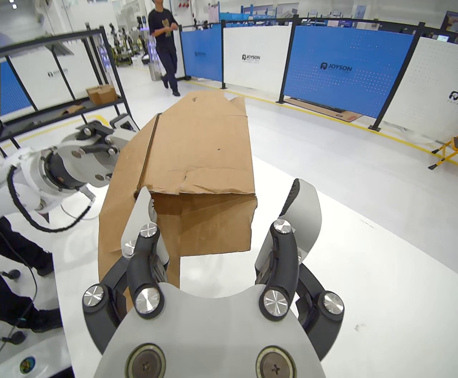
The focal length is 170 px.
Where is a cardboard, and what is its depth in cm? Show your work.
Location: (347, 116)
Endpoints: (285, 101), (357, 118)
Size in pixels = sqrt((357 - 285)^2 + (118 - 101)^2) = 74 px
Physical size: about 109.6 cm
Distance = focal length * physical size / size in pixels = 170 * 109.6 / 74 = 251.8 cm
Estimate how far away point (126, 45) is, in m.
3.95
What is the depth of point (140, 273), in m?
0.07
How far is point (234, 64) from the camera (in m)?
2.95
